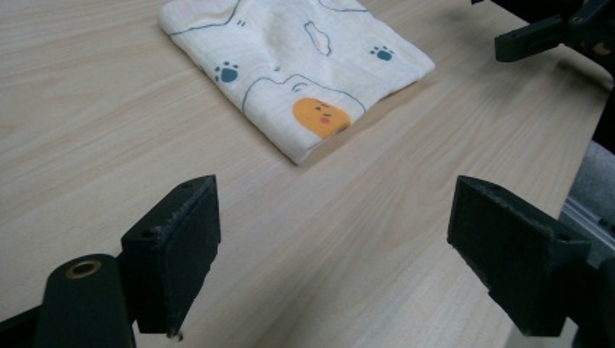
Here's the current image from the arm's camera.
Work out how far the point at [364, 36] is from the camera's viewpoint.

It's 9.3 in away.

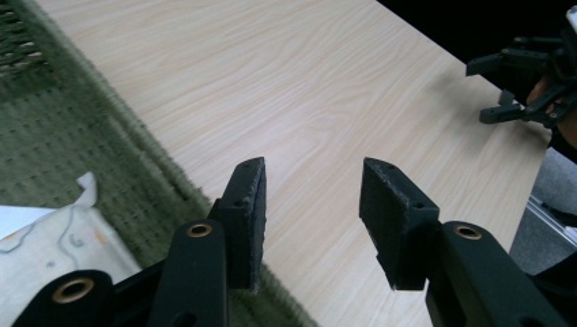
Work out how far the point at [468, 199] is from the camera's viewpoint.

It's 13.5 in away.

